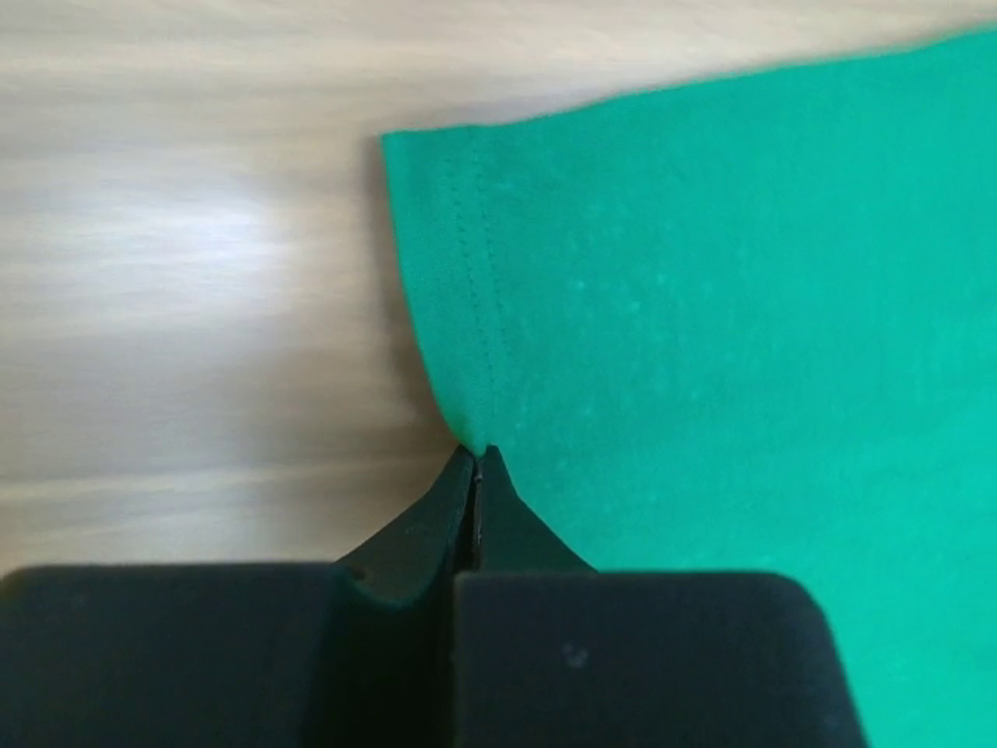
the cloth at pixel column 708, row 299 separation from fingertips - 7.4 cm
